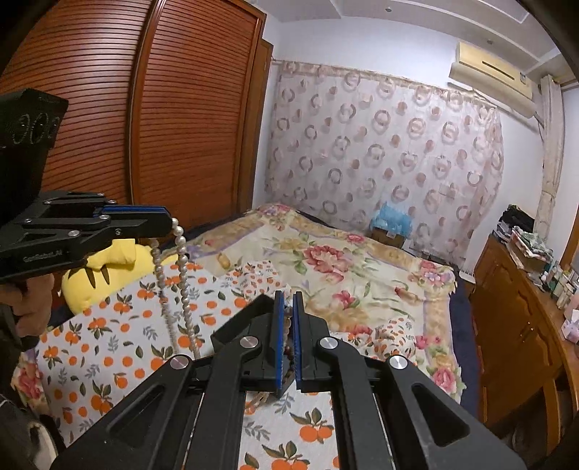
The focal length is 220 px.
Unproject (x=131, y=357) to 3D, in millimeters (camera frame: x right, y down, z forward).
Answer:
(-264, 190, 269)

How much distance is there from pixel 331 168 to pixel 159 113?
1.622m

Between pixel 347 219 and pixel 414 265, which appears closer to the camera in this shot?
pixel 414 265

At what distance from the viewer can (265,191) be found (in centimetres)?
245.7

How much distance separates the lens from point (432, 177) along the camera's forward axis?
62.84 inches

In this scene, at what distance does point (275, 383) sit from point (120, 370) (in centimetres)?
35.6

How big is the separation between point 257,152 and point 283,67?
3.323 ft

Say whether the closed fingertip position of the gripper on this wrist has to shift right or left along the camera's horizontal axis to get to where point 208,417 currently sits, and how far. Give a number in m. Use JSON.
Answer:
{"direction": "left", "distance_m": 0.023}

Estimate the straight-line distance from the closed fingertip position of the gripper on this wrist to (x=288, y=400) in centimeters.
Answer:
23.7

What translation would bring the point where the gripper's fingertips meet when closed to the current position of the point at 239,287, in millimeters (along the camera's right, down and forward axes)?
(-195, 135, 722)

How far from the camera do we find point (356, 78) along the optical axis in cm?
155.3

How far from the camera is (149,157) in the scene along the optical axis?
774 mm

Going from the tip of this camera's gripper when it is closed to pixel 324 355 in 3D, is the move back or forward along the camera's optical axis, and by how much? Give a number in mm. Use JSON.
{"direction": "back", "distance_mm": 55}

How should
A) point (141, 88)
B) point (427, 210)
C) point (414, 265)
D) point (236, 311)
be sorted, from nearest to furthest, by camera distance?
1. point (236, 311)
2. point (141, 88)
3. point (414, 265)
4. point (427, 210)

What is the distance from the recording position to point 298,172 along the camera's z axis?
218.2 cm

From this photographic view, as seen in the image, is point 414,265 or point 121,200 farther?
point 414,265

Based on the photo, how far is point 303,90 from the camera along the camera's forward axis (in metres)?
1.812

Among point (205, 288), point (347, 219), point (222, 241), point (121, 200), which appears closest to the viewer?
point (205, 288)

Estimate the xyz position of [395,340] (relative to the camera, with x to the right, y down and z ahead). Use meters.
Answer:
(0.329, 0.298, 0.583)

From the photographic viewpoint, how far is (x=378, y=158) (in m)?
1.779

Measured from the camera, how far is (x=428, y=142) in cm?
150.1

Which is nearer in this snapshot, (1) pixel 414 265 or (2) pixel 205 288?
(2) pixel 205 288

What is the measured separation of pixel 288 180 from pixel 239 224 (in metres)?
1.174

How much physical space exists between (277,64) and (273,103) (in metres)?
0.473

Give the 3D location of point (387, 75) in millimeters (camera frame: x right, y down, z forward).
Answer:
(874, -1498, 1406)

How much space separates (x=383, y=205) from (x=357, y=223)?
31.6 cm

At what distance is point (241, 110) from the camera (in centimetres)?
114.7
